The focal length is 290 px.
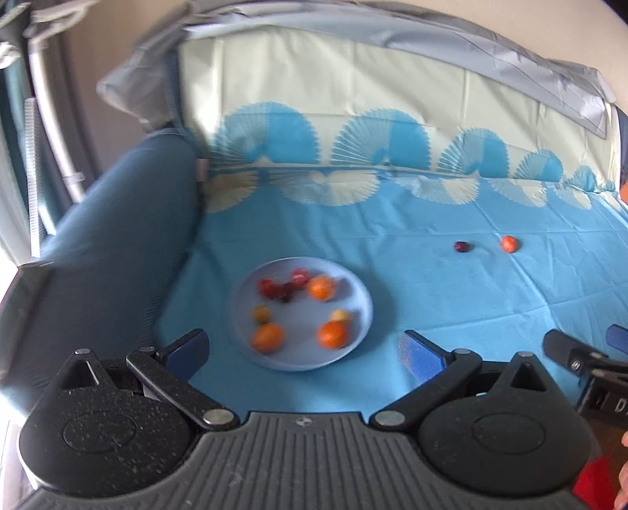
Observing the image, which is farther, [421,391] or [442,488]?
[421,391]

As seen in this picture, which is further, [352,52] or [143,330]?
[352,52]

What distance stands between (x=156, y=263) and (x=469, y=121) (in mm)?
819

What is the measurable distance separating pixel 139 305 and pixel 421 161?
72.1 centimetres

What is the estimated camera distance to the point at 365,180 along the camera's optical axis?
2.298 feet

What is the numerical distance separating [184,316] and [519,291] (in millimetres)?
578

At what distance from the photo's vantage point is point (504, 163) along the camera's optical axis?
712 mm

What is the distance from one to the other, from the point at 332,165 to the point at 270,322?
0.450 m

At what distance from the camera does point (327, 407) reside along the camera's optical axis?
0.316 meters

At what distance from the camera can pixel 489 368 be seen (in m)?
0.083

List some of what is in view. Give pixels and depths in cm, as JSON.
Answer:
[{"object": "blue cloth", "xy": [393, 275], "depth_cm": 48.2}, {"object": "pale blue plate", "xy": [361, 310], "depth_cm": 40.8}]

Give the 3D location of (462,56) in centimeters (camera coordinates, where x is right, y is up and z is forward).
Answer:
(40.5, 53.4, 54.0)

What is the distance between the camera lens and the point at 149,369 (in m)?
0.078

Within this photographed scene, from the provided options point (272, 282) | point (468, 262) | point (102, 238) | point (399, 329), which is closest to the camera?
point (102, 238)

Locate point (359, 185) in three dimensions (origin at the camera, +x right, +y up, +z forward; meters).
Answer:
(0.130, 0.185, 0.689)

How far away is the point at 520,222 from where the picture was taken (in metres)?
0.590

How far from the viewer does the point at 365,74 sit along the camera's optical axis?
0.585 m

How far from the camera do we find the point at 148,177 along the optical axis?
46.3 centimetres
